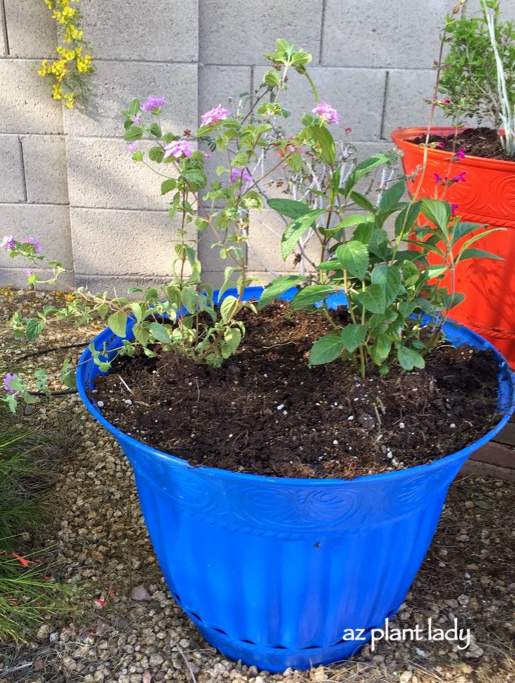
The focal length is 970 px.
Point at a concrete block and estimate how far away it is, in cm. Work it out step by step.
Position in the image: (132, 87)
Endpoints: (65, 113), (196, 85)
Size in the image = sqrt((196 - 65)**2 + (113 - 85)**2) = 134 px
Actual size ~ 38.9 cm
Distance = focal length * actual size / size in the image = 970 * 38.9 / 134 = 281.6 cm
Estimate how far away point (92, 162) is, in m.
2.950
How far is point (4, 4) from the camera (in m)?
2.863
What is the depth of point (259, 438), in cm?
158.1
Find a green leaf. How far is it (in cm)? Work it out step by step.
Position in the image: (296, 231)
Endpoints: (281, 255), (317, 209)
Size in the image = sqrt((317 - 281)**2 + (255 - 209)**2) = 58 px
Actual size ~ 9.2 cm
Distance = focal length * actual size / size in the image = 970 * 9.2 / 58 = 153.9 cm
